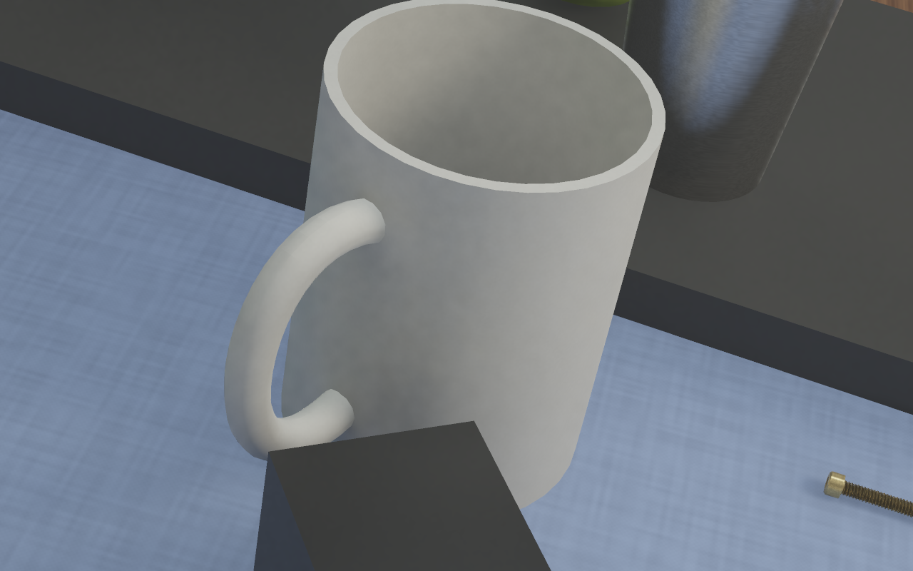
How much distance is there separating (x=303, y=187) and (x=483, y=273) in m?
0.14

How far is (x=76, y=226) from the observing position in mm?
481

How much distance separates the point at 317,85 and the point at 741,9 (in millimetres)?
132

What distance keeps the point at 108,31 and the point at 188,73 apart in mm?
31

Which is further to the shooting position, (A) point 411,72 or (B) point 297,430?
(A) point 411,72

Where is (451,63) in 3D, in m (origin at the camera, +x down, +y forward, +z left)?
(-0.053, 0.421, 0.001)

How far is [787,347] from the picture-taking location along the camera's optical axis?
0.48m

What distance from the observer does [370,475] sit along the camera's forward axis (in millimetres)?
357

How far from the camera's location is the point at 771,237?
49.9 centimetres

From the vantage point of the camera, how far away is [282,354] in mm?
454

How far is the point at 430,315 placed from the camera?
378mm

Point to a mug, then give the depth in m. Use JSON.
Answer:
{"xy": [450, 247], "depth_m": 0.366}

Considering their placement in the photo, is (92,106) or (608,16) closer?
(92,106)

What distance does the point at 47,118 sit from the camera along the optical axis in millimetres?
513

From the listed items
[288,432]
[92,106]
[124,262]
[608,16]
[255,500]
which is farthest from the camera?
[608,16]

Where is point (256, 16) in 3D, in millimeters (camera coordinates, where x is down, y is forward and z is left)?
(-84, 547, 62)

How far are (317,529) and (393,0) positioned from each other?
10.41 inches

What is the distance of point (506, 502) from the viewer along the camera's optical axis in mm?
357
